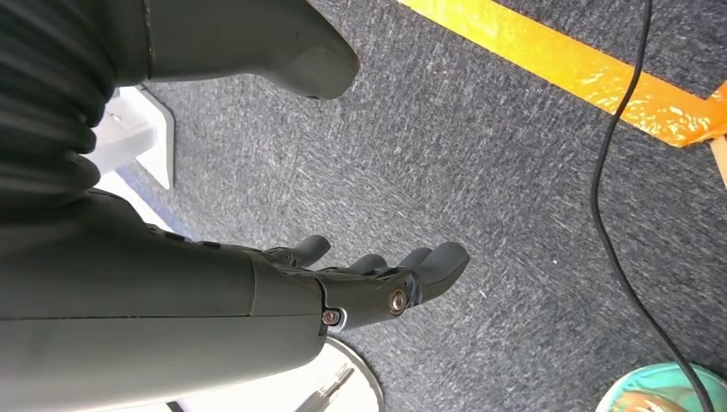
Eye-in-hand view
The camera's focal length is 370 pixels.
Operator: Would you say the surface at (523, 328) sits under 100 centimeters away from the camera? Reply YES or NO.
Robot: YES
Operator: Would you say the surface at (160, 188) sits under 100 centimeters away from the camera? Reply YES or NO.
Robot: NO
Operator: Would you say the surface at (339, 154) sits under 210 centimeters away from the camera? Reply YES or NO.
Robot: YES
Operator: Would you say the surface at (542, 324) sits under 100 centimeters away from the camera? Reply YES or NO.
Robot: YES
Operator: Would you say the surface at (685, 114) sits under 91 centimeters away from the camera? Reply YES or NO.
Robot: YES
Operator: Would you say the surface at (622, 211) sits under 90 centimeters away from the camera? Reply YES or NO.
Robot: YES
